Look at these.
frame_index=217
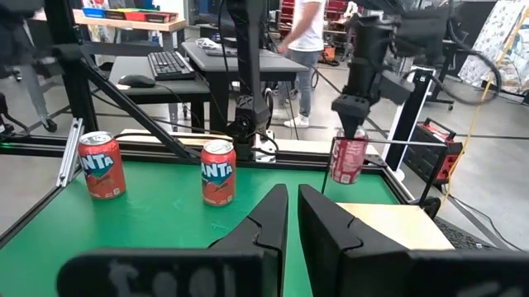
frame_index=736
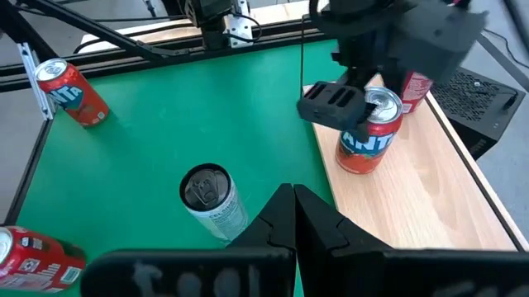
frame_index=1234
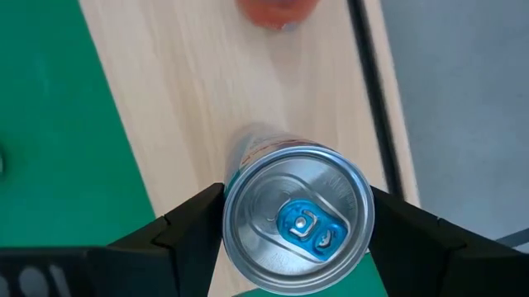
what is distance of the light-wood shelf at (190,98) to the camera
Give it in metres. Approximately 0.20 m.
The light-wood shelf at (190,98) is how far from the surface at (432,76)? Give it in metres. roughly 1.14 m
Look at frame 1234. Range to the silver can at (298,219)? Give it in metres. 0.09 m or so.
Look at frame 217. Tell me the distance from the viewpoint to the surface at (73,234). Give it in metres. That's 0.44 m.
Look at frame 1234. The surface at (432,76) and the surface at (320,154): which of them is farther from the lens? The more distant is the surface at (432,76).
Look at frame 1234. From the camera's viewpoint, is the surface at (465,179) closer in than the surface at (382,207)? no
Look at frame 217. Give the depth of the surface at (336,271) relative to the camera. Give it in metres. 0.07 m or so.
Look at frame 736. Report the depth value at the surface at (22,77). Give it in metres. 0.62 m, roughly.
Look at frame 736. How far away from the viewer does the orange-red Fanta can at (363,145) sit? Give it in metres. Roughly 0.32 m from the viewpoint.
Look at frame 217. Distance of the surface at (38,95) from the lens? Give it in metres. The depth is 2.35 m.
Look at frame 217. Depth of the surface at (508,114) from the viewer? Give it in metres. It's 4.37 m away.
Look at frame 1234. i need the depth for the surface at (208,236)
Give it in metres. Around 0.08 m.
